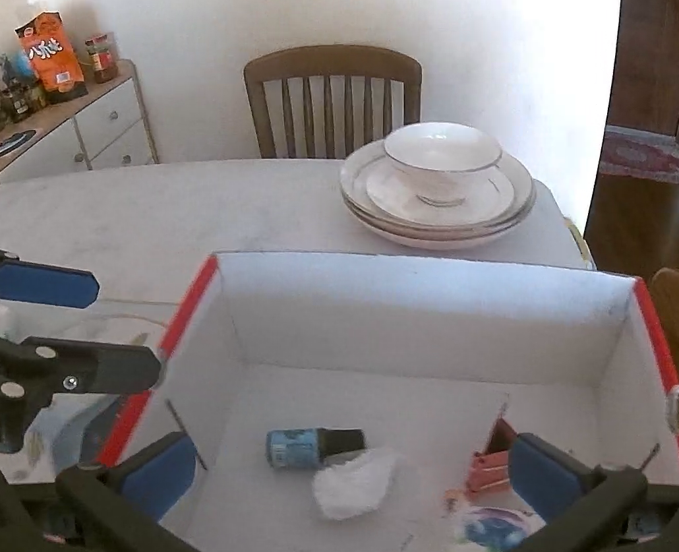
Between the spot at pixel (x=218, y=173) and the spot at pixel (x=42, y=332), the one lying at greater depth is the spot at pixel (x=218, y=173).
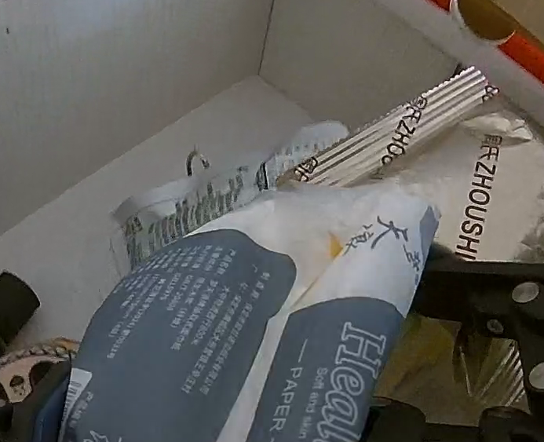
Between the spot at pixel (x=291, y=348) and the spot at pixel (x=303, y=201), the one lying at greater depth is the spot at pixel (x=303, y=201).
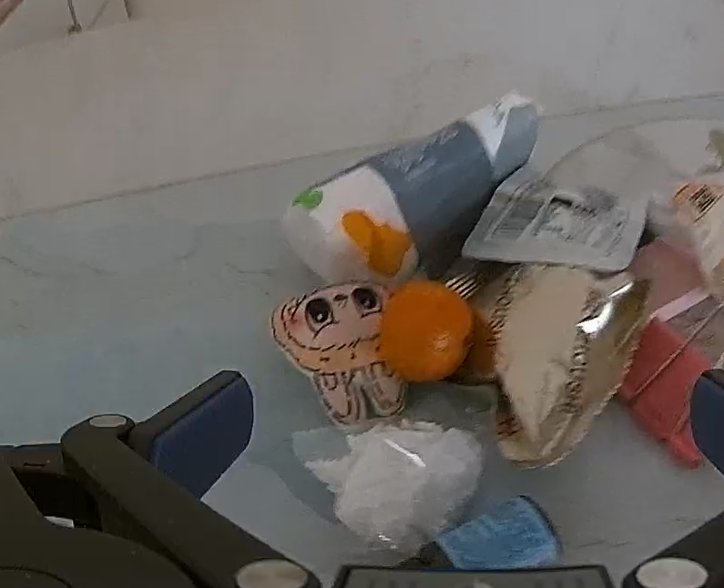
Between the spot at pixel (x=122, y=510) and the spot at pixel (x=596, y=151), the one lying at greater depth is the spot at pixel (x=596, y=151).
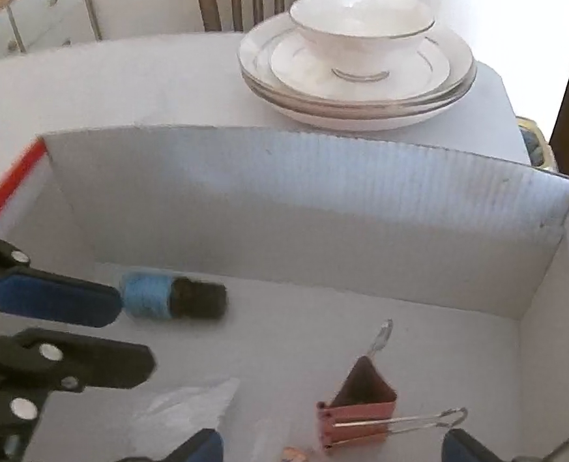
Between the spot at pixel (x=209, y=54) and the spot at pixel (x=39, y=307), the one lying at greater depth is the spot at pixel (x=209, y=54).
